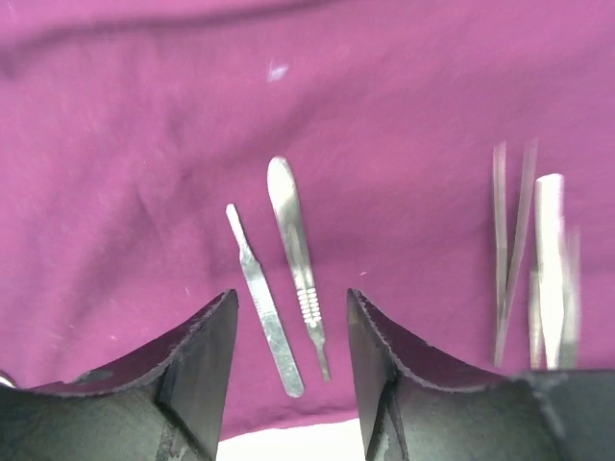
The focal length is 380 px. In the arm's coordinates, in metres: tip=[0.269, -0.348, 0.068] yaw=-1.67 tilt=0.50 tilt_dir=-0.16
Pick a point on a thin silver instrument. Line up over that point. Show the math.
Thin silver instrument: at (255, 278)
Where the gripper would land: (293, 249)
Gap right in the image ≈ -0.021 m
Gap up in the image ≈ -0.016 m
Image right, in the arm's axes = (cos(yaw), sin(yaw)) = (cos(-1.67), sin(-1.67)) = (-0.099, -0.995)
Image up, in the arm's axes = (-sin(yaw), cos(yaw)) = (0.995, -0.099)
Move = gap right × image right + gap up × image up = -0.021 × (-0.099, -0.995) + (-0.016) × (0.995, -0.099) = (-0.014, 0.022) m
New position = tip + move = (0.269, -0.348) + (-0.014, 0.022) = (0.255, -0.326) m
Length of the move = √((-0.014)² + 0.022²) = 0.026 m
Lined up before the move (within 0.02 m)? 0.026 ≥ 0.02, so no
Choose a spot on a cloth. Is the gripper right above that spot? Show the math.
Cloth: at (148, 112)
Where the gripper would land: (293, 249)
Gap right in the image ≈ -0.064 m
Gap up in the image ≈ 0.067 m
Image right, in the arm's axes = (cos(yaw), sin(yaw)) = (cos(-1.67), sin(-1.67)) = (-0.099, -0.995)
Image up, in the arm's axes = (-sin(yaw), cos(yaw)) = (0.995, -0.099)
Move = gap right × image right + gap up × image up = -0.064 × (-0.099, -0.995) + 0.067 × (0.995, -0.099) = (0.073, 0.057) m
New position = tip + move = (0.269, -0.348) + (0.073, 0.057) = (0.342, -0.291) m
Length of the move = √(0.073² + 0.057²) = 0.093 m
Lined up (within 0.02 m)? 0.093 ≥ 0.02, so no
